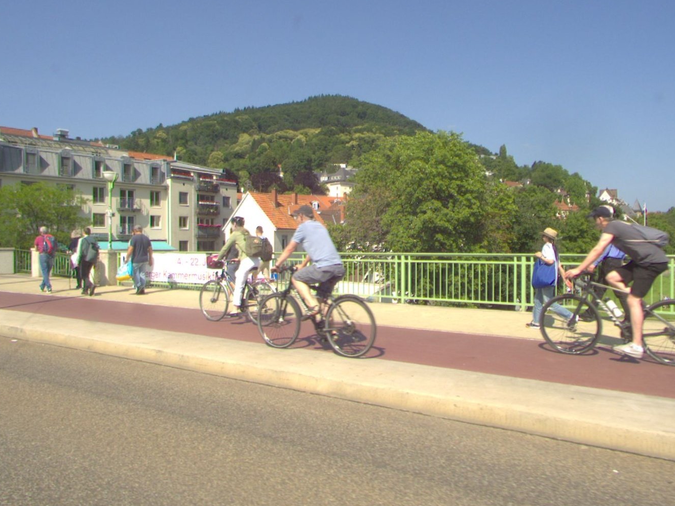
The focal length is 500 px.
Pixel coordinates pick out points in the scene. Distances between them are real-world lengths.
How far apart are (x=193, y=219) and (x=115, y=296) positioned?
49.5 meters

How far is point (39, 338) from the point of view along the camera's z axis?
8.18m

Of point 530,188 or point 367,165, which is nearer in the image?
point 367,165

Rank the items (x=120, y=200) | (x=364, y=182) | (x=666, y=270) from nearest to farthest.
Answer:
(x=666, y=270) → (x=364, y=182) → (x=120, y=200)

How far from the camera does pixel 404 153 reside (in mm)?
35179

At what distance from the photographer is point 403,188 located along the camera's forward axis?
101ft

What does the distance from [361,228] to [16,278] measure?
2134 cm

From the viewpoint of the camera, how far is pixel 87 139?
2676 inches

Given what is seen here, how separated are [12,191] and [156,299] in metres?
34.8

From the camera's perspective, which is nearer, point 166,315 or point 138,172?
point 166,315

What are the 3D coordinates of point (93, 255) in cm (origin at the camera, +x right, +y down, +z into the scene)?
(-631, 6, 1295)

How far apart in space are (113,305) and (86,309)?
691mm

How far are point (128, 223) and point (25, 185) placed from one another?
14.6m

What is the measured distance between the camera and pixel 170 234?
57.8 m

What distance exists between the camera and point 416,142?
114 feet

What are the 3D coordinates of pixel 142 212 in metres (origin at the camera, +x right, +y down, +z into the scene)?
(-21.80, -4.31, 55.88)

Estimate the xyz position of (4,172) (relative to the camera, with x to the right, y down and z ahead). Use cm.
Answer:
(-3054, -708, 4588)

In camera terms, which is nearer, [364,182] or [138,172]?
[364,182]

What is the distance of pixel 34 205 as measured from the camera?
39040mm

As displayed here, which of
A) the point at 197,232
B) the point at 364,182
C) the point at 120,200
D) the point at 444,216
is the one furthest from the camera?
the point at 197,232

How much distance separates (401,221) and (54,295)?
76.6ft

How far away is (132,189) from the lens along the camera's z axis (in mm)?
55178

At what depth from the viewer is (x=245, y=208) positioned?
5474 centimetres
